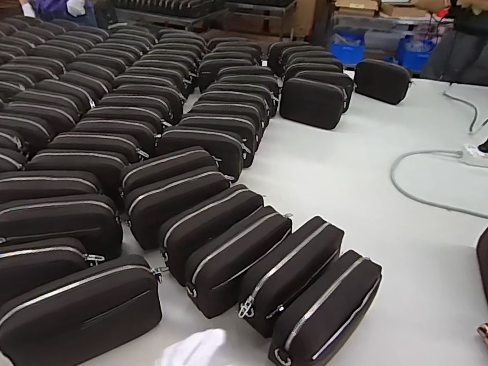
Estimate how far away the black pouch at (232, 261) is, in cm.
52.8
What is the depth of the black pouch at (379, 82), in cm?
112.9
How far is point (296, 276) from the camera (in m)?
0.474
